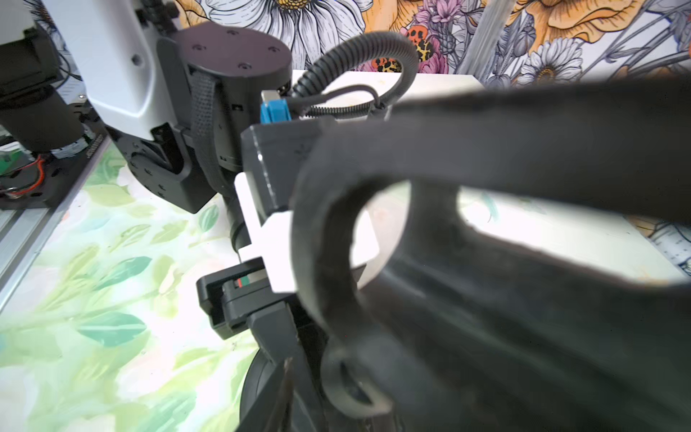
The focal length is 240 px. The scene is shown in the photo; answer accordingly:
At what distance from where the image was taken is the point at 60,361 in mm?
186

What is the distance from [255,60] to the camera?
0.133 m

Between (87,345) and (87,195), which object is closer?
(87,345)

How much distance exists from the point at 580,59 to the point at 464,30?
0.824 ft

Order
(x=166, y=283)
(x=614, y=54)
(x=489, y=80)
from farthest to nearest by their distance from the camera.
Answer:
(x=489, y=80)
(x=614, y=54)
(x=166, y=283)

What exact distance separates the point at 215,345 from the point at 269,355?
11.3 centimetres

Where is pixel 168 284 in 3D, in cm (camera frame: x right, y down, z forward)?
(-16.1, 5.1, 22.8)

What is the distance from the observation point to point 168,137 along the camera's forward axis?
0.534 feet

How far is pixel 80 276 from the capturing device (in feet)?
0.735

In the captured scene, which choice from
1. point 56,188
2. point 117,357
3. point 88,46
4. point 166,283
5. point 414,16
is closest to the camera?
point 88,46

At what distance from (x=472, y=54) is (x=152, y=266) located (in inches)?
29.75

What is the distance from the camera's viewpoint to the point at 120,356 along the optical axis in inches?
7.53

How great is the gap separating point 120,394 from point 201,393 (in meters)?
0.057

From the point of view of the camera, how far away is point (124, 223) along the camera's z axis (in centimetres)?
26.2

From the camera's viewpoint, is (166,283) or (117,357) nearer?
(117,357)

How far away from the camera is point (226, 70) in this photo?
0.403 feet

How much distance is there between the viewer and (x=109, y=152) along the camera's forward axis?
1.051ft

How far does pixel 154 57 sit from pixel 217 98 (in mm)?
53

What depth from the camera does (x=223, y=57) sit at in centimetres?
12.9

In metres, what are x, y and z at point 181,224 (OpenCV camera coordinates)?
(-0.174, -0.001, 0.268)

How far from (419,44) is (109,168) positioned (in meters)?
0.632

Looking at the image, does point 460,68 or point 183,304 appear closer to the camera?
point 183,304

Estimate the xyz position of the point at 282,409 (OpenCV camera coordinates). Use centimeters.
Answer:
(-1.7, 5.2, 7.4)
